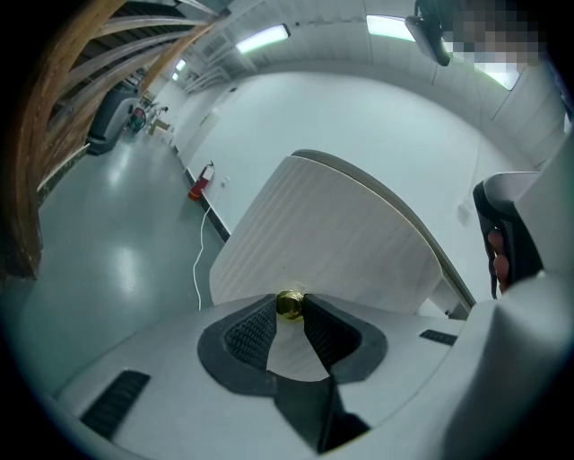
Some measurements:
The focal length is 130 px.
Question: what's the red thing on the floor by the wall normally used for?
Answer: It's a fire extinguisher, used for putting out small fires.

Question: Give the 3D distance separating the red fire extinguisher at pixel 196,187 and the point at 367,111. Use centimeters. Roughly is fine. Return JSON.
Answer: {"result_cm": 173}

Question: Distance from camera to the point at 180,179 minus distance to the point at 310,111: what is it? Use centimeters. Roughly is fine. Return JSON.
Answer: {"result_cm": 50}

Question: Between the point at 228,223 and the point at 309,148, what's closest to the camera? Return JSON.
Answer: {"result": "point at 309,148"}

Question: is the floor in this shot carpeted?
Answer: No, it's a smooth, shiny grey floor.

Question: Tell me if the red fire extinguisher at pixel 196,187 is beyond 300 cm from the camera. Return JSON.
Answer: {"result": false}

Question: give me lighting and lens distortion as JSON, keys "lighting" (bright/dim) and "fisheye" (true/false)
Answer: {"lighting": "bright", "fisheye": true}

